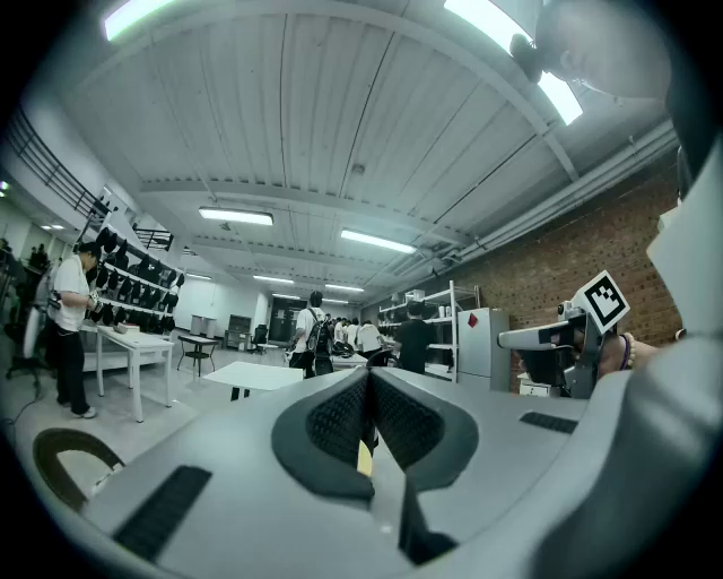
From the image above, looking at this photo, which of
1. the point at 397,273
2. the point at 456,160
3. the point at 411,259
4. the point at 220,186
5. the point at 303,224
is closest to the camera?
the point at 456,160

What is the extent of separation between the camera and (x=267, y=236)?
3.232 metres

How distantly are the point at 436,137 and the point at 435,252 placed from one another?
7.397 ft

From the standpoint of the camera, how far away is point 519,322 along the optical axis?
186.1cm

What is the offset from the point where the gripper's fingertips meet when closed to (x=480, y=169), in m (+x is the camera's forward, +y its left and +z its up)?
(1.352, -1.300, 1.383)

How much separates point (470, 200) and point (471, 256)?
103.5cm

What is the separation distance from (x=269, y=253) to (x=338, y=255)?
1615mm

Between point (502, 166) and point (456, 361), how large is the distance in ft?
8.306

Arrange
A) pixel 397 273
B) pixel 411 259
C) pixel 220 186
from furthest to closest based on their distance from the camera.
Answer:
pixel 397 273
pixel 411 259
pixel 220 186

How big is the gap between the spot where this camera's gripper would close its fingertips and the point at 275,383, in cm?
133.7

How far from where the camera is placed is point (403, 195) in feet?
6.739

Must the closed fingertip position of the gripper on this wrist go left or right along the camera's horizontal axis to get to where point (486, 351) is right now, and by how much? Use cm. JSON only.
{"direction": "right", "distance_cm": 147.8}

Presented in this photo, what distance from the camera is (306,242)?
3.433 meters

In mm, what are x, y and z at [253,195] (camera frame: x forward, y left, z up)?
(1827, 1425, 1199)

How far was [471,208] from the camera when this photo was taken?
6.868 feet

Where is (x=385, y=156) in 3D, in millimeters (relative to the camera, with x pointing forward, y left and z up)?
(1537, -232, 1384)

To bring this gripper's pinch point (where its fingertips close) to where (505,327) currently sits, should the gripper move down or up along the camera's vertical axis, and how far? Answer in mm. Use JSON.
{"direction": "down", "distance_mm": 484}

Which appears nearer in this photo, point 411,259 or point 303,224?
point 303,224

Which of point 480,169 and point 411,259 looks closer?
point 480,169

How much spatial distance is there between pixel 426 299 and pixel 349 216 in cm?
196.5

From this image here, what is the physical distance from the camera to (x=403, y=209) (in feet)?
7.662

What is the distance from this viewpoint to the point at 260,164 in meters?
1.590

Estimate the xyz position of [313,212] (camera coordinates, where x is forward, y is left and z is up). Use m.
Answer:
(2.492, 0.788, 1.186)

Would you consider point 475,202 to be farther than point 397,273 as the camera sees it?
No

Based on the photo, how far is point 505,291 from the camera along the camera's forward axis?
7.046 ft

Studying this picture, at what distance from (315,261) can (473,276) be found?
11.037 feet

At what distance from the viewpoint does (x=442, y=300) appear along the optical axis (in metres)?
3.046
